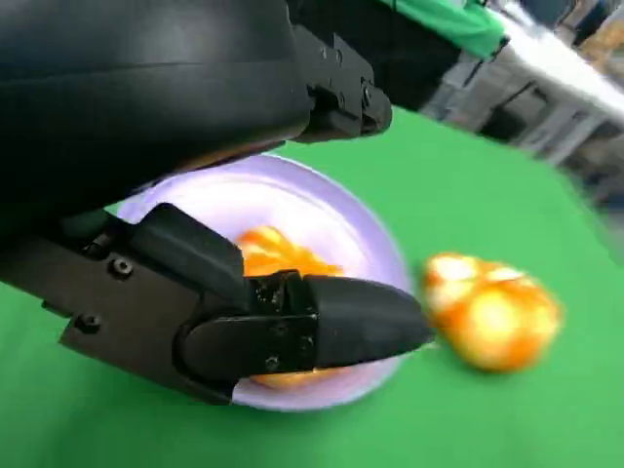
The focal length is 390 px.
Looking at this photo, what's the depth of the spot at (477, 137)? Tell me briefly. In camera coordinates, the spot at (477, 137) has a depth of 24 in.
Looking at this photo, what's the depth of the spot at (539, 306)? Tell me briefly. In camera coordinates, the spot at (539, 306) has a depth of 11 in.
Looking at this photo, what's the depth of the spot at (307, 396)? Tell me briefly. In camera coordinates, the spot at (307, 396) has a depth of 8 in.
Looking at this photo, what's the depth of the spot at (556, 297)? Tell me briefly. In camera coordinates, the spot at (556, 297) has a depth of 15 in.
